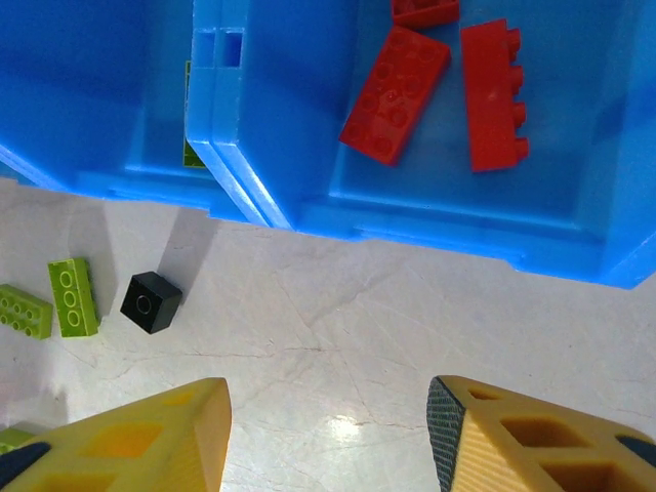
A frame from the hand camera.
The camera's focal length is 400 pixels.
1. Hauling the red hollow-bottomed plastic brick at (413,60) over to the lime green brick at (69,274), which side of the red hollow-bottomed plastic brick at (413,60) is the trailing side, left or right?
right
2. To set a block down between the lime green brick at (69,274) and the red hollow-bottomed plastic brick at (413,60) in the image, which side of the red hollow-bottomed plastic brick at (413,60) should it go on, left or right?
left
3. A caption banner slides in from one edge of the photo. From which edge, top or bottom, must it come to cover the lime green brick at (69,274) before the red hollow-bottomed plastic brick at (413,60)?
bottom
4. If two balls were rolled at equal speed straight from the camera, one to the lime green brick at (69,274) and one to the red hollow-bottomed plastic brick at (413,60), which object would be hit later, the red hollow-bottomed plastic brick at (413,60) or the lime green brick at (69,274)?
the lime green brick
